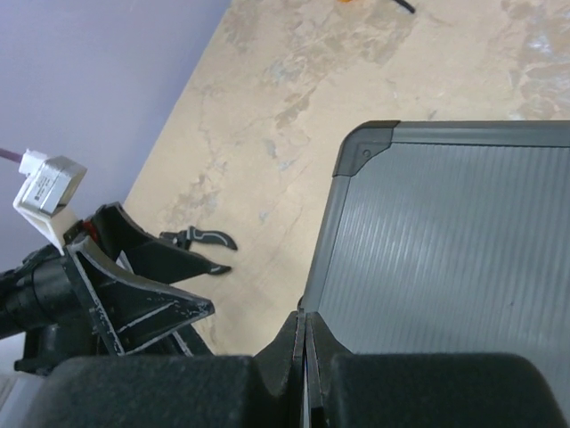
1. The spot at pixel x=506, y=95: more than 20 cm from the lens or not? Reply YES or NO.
YES
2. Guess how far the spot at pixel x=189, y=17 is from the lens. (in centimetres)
about 68.5 cm
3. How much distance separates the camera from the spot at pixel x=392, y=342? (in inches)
about 9.7 in
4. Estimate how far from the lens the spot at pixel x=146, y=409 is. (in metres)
about 0.031 m
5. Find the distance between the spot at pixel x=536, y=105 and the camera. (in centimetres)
about 32.0 cm
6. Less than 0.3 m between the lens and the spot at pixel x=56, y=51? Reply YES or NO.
NO
